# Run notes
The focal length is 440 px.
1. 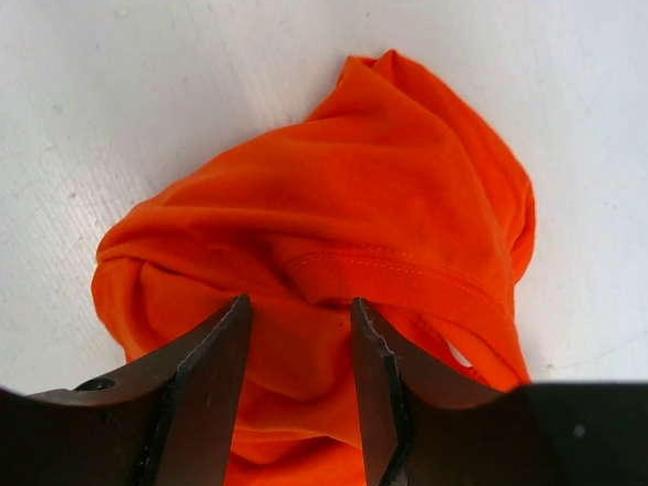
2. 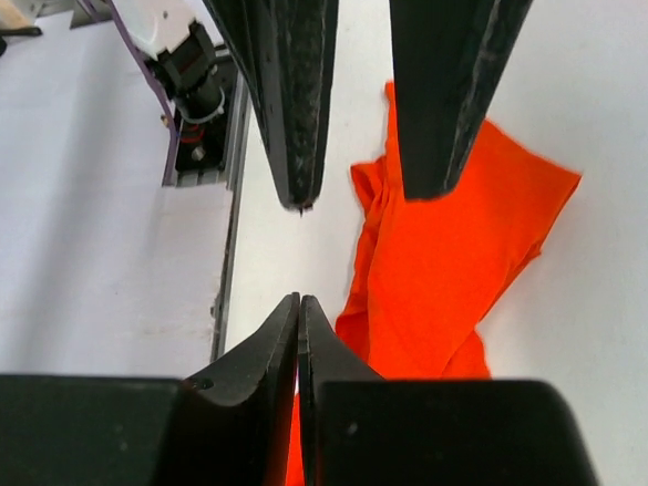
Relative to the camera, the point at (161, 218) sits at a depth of fifty-six centimetres.
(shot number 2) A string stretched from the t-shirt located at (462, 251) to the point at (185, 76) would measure thirty-six centimetres.
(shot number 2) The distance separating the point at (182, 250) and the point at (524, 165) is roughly thirty-nine centimetres.
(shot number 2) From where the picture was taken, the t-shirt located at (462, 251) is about forty centimetres away.
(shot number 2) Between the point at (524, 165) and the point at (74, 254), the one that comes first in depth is the point at (524, 165).
